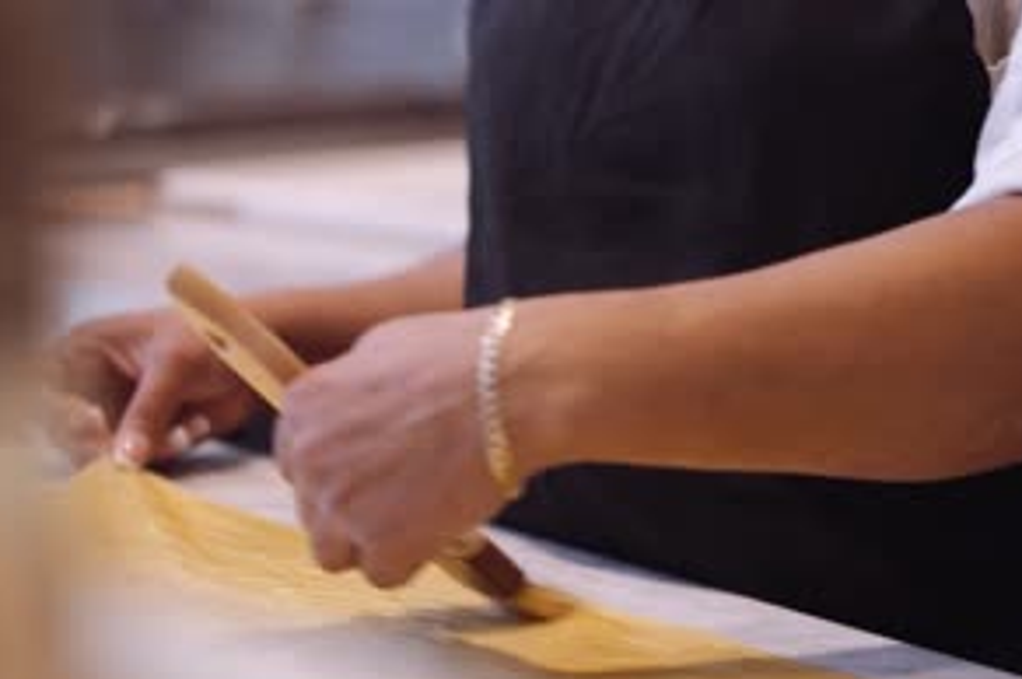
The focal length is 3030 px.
Operator: what depth is the gold bracelet at
[centimetres] No need to be exact.
Robot: Close to 101 centimetres.
Operator: What distance separates point x=505, y=603 from the camera? [centimetres] No need to be exact.
Robot: Approximately 106 centimetres.
Operator: Quick one: depth of point x=691, y=5? [centimetres] No need to be exact.
Robot: 113 centimetres, roughly.
Operator: Please compute the straight-line distance between the gold bracelet @ x=491, y=400 and point x=505, y=603. [centimetres] No need to be exact.
Robot: Looks like 9 centimetres.
Operator: Work out how far point x=33, y=99 is from the camera's viewpoint. [centimetres] No need to be exact.
Robot: It's roughly 57 centimetres from the lens.
